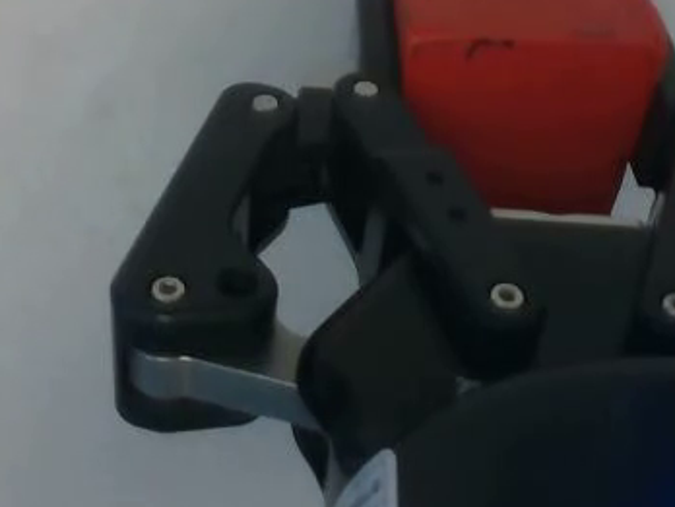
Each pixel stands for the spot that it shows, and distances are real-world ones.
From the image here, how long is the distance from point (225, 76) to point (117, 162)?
0.050 m

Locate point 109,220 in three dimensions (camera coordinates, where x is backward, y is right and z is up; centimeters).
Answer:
(-40.7, -7.8, 1.1)

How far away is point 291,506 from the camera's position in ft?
1.697

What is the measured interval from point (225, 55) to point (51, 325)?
0.138 metres

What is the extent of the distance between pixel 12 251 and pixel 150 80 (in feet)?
0.297

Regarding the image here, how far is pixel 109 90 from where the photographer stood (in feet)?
1.217

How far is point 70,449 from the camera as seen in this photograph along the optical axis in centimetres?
49.0

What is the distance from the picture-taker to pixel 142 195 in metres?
0.399

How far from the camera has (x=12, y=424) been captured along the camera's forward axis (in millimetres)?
479

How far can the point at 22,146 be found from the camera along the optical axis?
0.385m

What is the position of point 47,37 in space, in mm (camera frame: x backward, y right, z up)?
(-358, -88, 65)

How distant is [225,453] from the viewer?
492 millimetres

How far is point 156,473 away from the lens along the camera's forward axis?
1.644 feet

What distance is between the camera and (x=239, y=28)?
356mm

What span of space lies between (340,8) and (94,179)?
0.105m

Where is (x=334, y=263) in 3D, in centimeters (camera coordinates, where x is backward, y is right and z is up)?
(-42.0, -0.1, -0.3)
